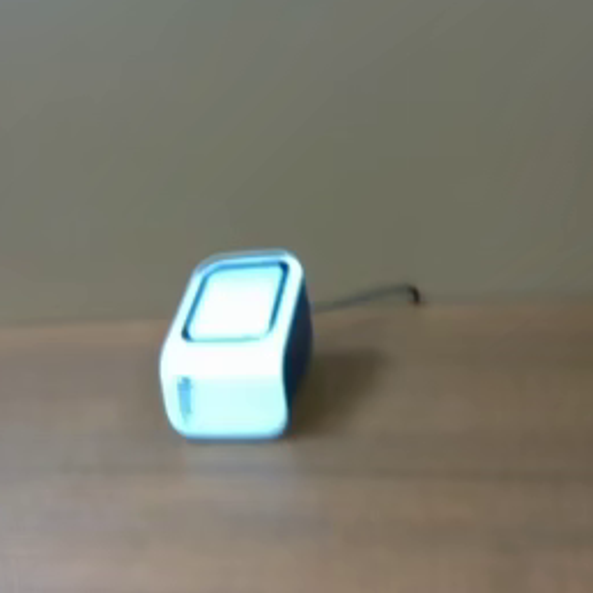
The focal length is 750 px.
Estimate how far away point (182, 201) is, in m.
0.685
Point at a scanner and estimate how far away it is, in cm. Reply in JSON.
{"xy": [235, 345], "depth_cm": 50.8}
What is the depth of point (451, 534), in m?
0.396
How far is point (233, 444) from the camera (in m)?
0.511
